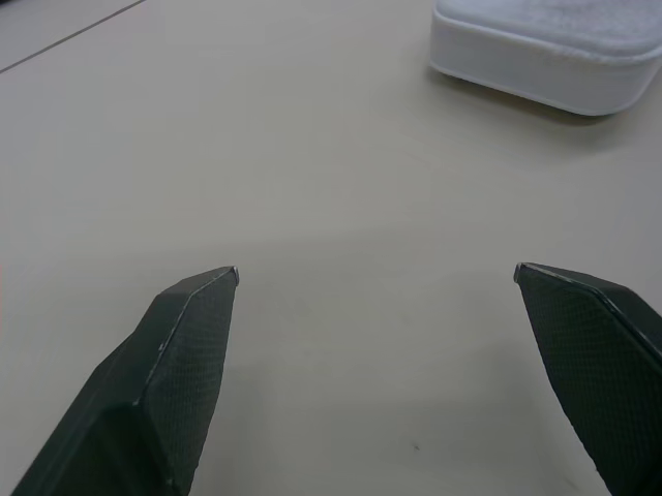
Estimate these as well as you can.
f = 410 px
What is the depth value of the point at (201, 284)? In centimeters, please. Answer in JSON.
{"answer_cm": 8.0}
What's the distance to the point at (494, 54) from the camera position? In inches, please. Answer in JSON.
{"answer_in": 5.9}
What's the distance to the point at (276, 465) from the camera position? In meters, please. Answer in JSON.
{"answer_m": 0.095}
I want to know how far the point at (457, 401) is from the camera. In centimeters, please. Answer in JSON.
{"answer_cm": 9.9}
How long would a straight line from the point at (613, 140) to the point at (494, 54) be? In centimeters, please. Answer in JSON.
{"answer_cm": 5.4}
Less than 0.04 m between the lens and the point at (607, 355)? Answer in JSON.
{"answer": false}
